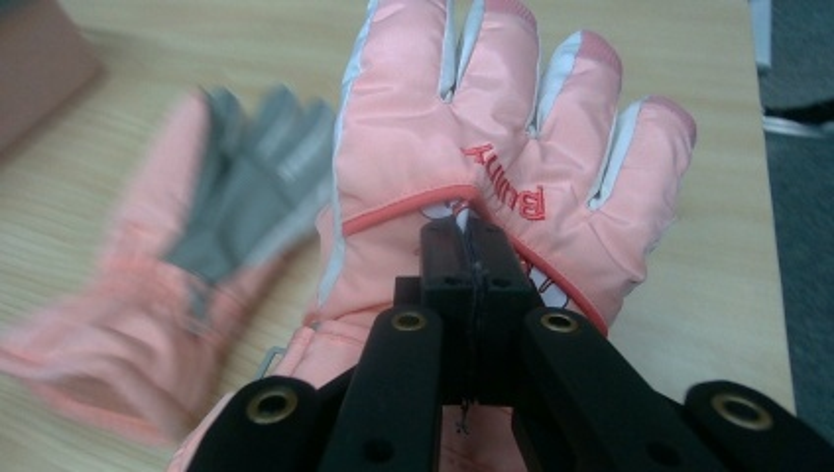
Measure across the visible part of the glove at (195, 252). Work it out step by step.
Real size ≈ 20.5 cm
Endpoints: (73, 416), (306, 106)
Apparent size = √((306 − 73)² + (416 − 106)²) = 388 px
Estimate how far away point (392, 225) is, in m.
0.13
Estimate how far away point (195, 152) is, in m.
0.23
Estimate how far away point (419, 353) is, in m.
0.06
